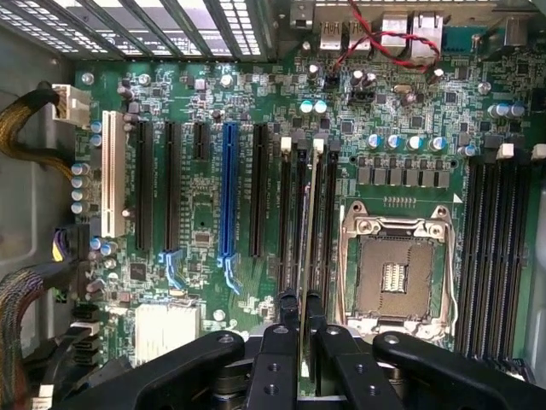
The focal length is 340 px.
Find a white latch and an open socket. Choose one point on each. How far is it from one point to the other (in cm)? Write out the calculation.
White latch: at (319, 144), depth ~ 21.0 cm
Open socket: at (393, 278), depth ~ 22.9 cm
Difference in the image plane ~ 10.3 cm
Depth difference = 22.9 - 21.0 = 1.9 cm
Distance = sqrt(difference in the image plane**2 + depth difference**2) = sqrt(10.3**2 + 1.9**2) = 10.5 cm
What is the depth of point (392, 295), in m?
0.230
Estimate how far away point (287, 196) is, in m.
0.229
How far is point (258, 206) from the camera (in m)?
0.226
